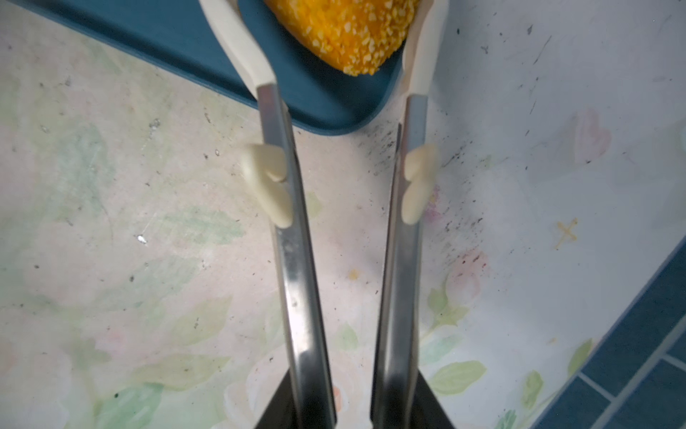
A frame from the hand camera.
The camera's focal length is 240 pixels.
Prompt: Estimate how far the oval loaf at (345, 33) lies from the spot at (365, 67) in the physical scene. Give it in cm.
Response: approx. 1.4 centimetres

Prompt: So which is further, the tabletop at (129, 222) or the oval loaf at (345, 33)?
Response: the tabletop

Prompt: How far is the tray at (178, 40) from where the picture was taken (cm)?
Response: approx. 11.5 centimetres

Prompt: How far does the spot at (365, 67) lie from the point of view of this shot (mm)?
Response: approx. 105 millimetres

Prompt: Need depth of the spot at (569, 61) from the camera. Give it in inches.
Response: approx. 6.3 inches

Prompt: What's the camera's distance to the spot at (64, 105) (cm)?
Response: approx. 11.5 centimetres

